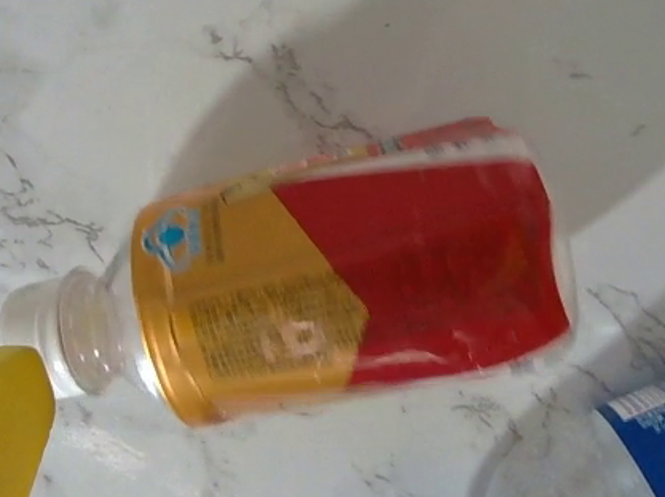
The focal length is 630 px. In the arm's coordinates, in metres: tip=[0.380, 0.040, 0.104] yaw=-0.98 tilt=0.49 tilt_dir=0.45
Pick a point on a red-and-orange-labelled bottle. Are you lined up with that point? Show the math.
Red-and-orange-labelled bottle: at (359, 273)
Going straight down, the gripper lands at: (353, 335)
Offset right in the picture ≈ 0.002 m
Offset up in the picture ≈ 0.012 m
Picture right, in the arm's axes = (cos(yaw), sin(yaw)) = (cos(-0.98), sin(-0.98)) = (0.557, -0.830)
Picture up, in the arm's axes = (-sin(yaw), cos(yaw)) = (0.830, 0.557)
Move = offset right × picture right + offset up × picture up = 0.002 × (0.557, -0.830) + 0.012 × (0.830, 0.557) = (0.011, 0.005) m
Target = tip + move = (0.380, 0.040) + (0.011, 0.005) = (0.391, 0.045) m
Distance to move = √(0.011² + 0.005²) = 0.012 m
Lined up (within 0.02 m)? 0.012 < 0.02, so yes
